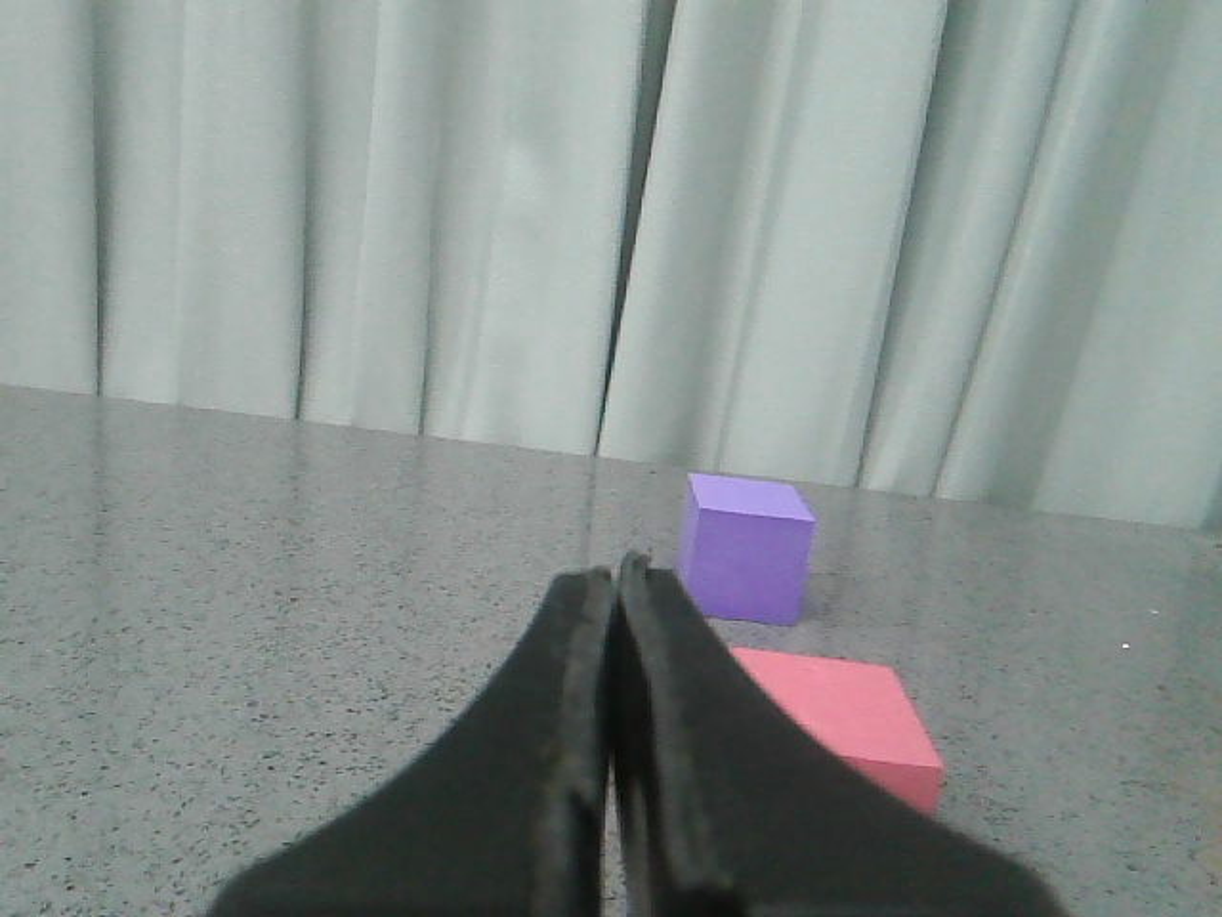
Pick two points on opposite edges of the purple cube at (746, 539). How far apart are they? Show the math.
True size ≈ 7.7 cm
Edges: (736, 617), (754, 481)
Size in pixels = √((754 - 736)² + (617 - 481)²) = 137 px
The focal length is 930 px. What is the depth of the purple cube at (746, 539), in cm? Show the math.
Distance = focal length · true size / size in pixels = 930 · 7.7 / 137 = 52.3 cm
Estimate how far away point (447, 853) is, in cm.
6.1
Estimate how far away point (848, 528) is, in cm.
66.3
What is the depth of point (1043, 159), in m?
0.697
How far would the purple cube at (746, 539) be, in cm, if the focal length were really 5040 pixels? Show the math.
Distance = focal length · true size / size in pixels = 5040 · 7.7 / 137 = 283.3 cm
